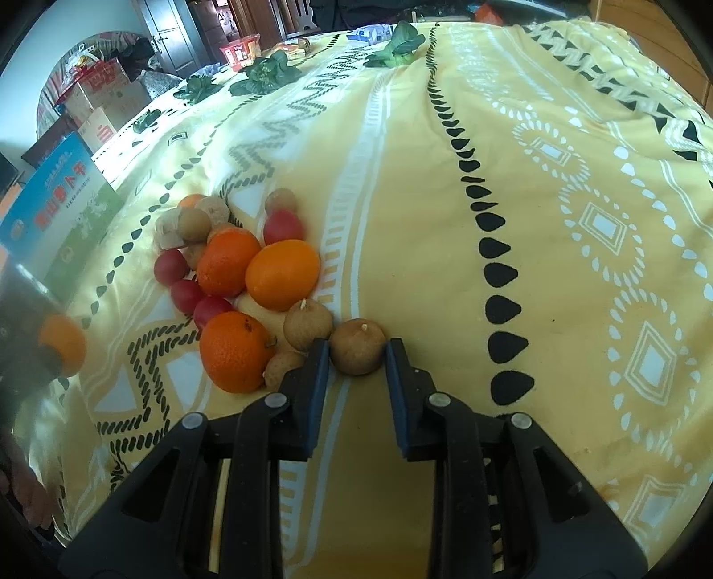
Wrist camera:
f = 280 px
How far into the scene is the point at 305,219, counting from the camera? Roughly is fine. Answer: 7 inches.
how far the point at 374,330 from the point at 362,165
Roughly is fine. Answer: 5 inches.
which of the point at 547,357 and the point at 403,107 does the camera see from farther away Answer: The point at 403,107.
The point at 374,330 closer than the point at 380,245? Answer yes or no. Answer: Yes.
